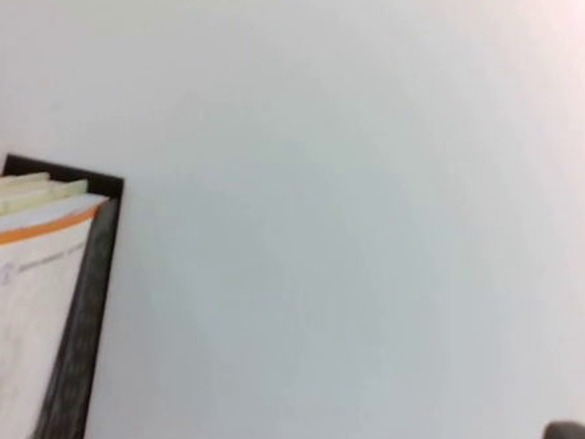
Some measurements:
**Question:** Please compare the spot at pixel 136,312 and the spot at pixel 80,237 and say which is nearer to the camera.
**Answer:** the spot at pixel 80,237

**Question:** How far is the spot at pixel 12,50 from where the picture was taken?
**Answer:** 555 mm

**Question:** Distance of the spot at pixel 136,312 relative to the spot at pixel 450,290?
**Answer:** 231 mm

